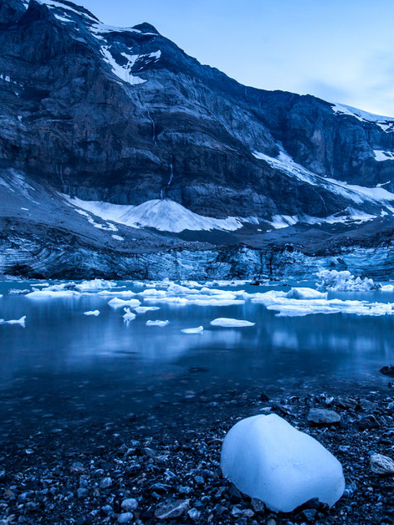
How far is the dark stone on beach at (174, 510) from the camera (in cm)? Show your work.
Endpoints: (154, 515), (189, 505)
Physical size ≈ 31.6 cm
Size in pixels = sqrt((189 - 154)^2 + (515 - 505)^2) = 36 px
Focal length ≈ 450 px
Depth = focal length * physical size / size in pixels = 450 * 31.6 / 36 = 395.0 cm
